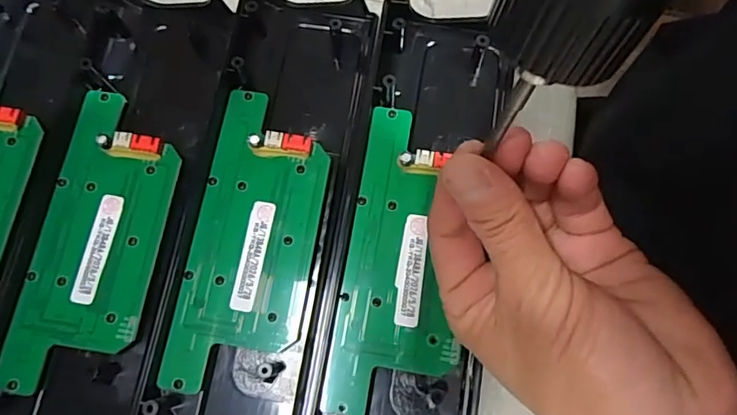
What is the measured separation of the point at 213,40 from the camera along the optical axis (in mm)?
261

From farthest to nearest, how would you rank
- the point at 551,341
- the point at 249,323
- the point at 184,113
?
the point at 184,113 → the point at 249,323 → the point at 551,341

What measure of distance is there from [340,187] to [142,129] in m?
0.10

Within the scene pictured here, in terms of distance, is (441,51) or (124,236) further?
(441,51)

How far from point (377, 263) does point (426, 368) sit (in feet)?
0.16

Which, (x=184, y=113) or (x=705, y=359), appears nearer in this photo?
(x=705, y=359)

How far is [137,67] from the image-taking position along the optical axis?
0.26 meters

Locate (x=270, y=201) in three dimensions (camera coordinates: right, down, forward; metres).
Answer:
(-0.045, -0.003, 0.236)

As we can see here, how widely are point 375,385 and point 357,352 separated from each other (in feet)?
0.06

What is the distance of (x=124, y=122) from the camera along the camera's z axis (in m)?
0.25

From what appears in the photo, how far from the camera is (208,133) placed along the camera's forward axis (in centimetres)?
24.6

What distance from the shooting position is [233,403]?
222mm

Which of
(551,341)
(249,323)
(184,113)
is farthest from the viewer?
(184,113)

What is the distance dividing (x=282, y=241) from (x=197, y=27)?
12.2cm

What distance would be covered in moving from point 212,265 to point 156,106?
0.09 m

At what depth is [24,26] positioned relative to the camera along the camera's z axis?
26.4cm

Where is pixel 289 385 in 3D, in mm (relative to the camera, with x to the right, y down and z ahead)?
(-34, 77, 223)

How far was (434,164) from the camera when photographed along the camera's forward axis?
234 mm

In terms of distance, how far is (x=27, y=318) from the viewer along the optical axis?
223 mm

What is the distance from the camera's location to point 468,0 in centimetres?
27.0

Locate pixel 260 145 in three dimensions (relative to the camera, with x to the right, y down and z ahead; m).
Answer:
(-0.050, -0.029, 0.238)

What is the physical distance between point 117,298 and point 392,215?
126 mm

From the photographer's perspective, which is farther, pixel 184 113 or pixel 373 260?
pixel 184 113
